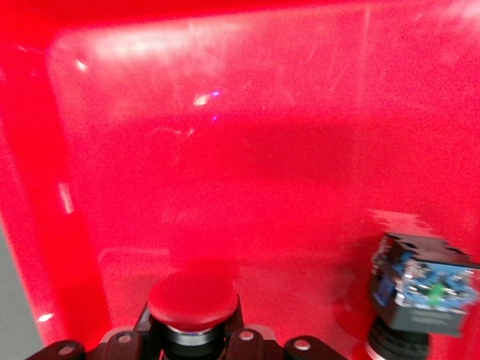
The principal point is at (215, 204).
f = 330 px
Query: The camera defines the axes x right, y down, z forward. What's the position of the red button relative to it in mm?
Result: (-9, 38, 129)
